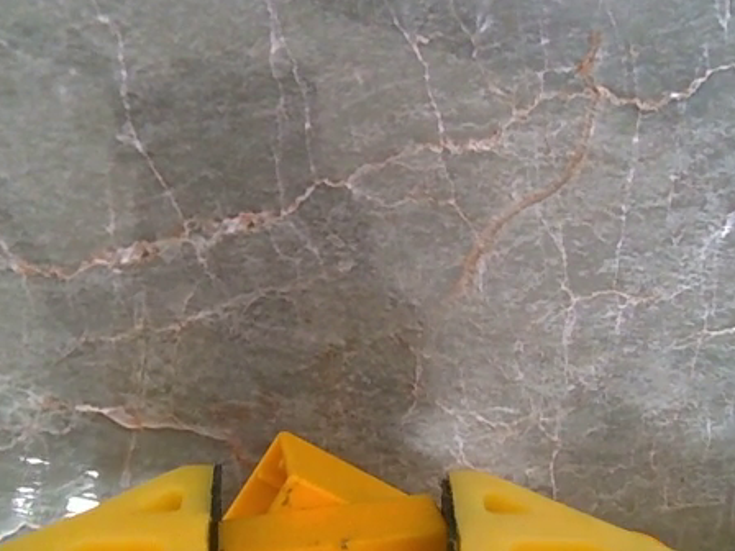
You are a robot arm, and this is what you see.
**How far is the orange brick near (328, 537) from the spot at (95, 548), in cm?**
~2.7 centimeters

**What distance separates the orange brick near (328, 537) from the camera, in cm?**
~8.0 centimeters

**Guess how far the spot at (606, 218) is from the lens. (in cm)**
~10.9 centimeters

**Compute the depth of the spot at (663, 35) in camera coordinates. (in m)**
~0.105 meters

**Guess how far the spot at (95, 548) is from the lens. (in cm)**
~6.9 centimeters

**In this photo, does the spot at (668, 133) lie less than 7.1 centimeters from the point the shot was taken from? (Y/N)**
N

